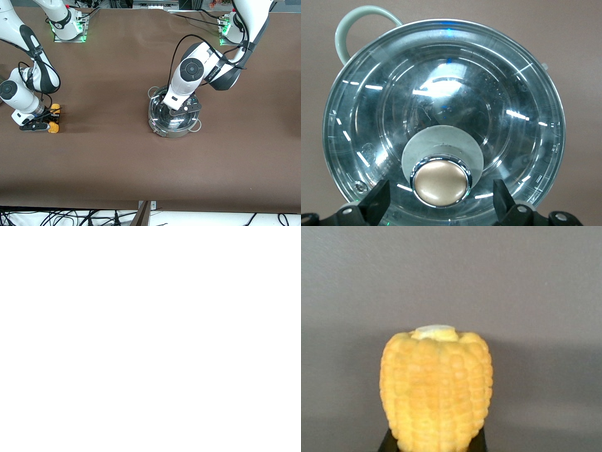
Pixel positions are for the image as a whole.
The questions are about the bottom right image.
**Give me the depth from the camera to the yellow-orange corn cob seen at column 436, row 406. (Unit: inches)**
It's 5.1 inches away.

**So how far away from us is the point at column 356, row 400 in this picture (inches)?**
About 7.1 inches.

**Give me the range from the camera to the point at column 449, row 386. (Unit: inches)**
Roughly 5.1 inches from the viewpoint.

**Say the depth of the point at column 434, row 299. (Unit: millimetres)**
It's 171 millimetres away.

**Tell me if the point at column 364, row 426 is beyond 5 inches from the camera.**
Yes.

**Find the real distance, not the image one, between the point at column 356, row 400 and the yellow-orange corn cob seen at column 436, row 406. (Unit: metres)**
They're about 0.068 metres apart.

